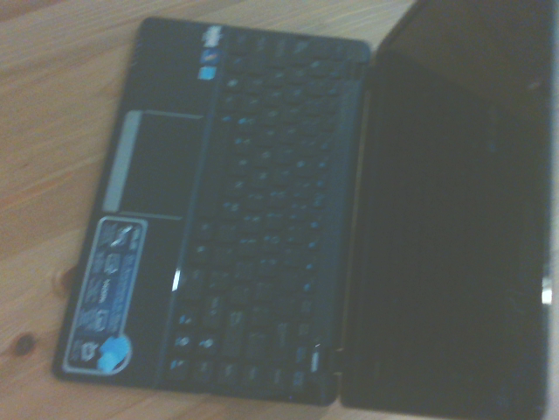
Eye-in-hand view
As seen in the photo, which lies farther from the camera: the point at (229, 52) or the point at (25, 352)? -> The point at (229, 52)
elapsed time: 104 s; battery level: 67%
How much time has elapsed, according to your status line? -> 104 seconds have elapsed.
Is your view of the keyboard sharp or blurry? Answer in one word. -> Blurry
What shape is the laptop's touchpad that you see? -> A rectangle
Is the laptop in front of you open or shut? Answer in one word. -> Open
